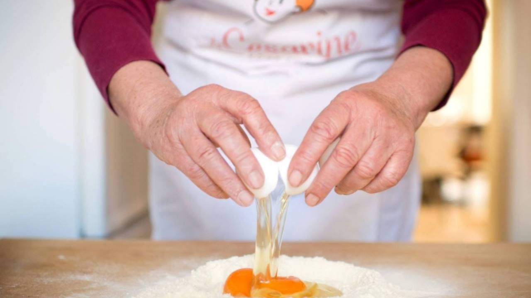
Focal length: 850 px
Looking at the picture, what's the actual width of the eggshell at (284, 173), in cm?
5 cm

